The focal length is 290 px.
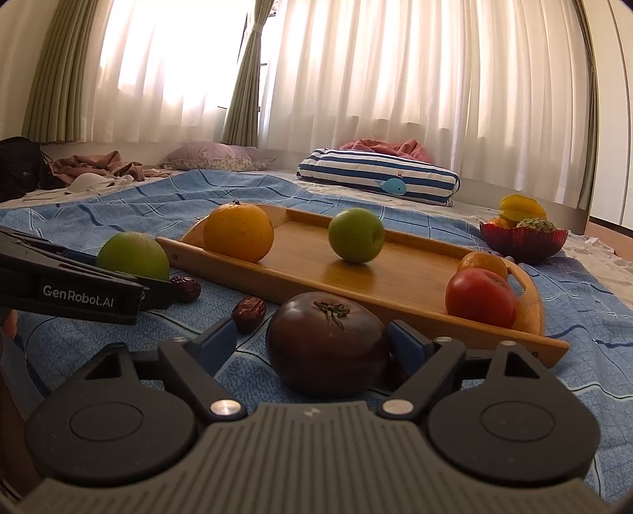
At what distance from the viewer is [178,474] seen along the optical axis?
35 mm

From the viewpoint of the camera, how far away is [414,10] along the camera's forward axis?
4.286 feet

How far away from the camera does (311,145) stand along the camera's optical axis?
1.767 m

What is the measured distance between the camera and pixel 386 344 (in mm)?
124

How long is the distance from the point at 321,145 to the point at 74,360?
1792mm

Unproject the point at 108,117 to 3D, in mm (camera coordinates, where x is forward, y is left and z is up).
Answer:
(965, 895, 587)

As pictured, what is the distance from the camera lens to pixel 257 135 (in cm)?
186.3

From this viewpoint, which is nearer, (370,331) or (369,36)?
(370,331)

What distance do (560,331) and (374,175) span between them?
1.050 meters

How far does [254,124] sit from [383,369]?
1934mm

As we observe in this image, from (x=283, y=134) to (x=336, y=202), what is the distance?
1.325 metres

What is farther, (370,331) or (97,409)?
(370,331)

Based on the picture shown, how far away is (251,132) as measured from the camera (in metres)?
1.787

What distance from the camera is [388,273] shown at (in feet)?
0.985

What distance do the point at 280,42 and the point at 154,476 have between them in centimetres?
216.4

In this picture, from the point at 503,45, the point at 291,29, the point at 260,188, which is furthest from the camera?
the point at 291,29

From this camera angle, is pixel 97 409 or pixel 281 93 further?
pixel 281 93

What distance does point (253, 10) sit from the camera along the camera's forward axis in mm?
1469

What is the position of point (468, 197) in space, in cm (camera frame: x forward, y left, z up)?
(152.1, -89.7, 31.0)

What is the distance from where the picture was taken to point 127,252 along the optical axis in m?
0.172

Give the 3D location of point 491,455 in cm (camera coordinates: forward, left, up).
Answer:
(3.7, -3.3, -3.7)

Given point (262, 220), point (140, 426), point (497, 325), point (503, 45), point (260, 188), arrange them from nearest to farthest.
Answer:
point (140, 426) < point (497, 325) < point (262, 220) < point (260, 188) < point (503, 45)

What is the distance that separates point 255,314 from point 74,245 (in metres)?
0.244
